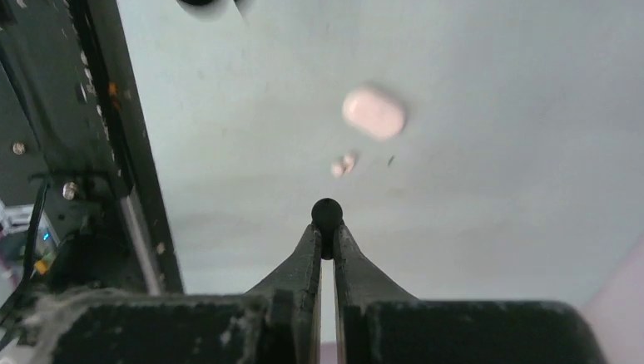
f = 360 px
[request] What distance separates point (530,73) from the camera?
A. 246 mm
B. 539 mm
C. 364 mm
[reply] C
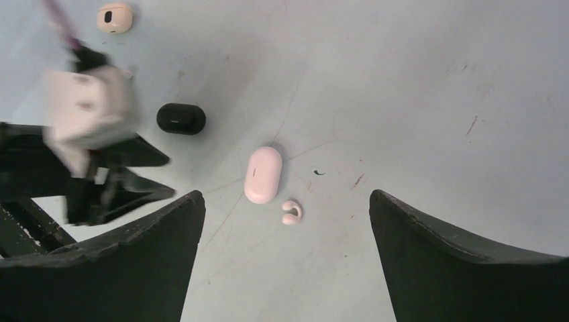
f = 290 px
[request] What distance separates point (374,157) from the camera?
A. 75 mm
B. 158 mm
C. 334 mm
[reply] C
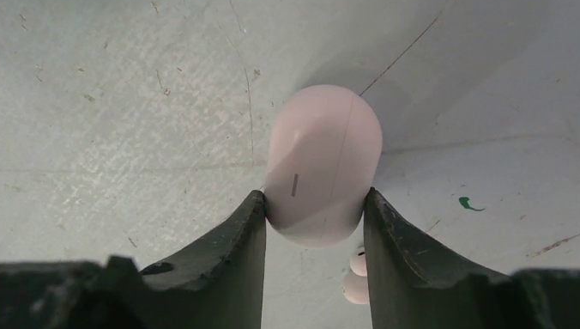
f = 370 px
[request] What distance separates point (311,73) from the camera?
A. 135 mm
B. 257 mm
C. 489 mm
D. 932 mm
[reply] A
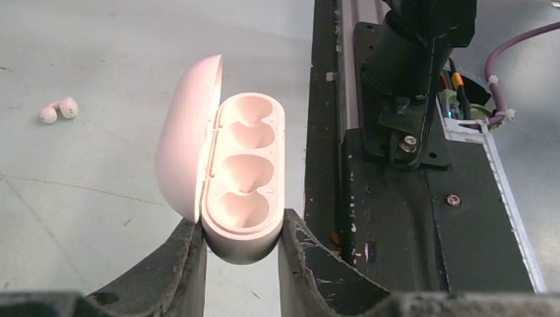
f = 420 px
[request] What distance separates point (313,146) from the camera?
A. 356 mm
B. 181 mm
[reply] A
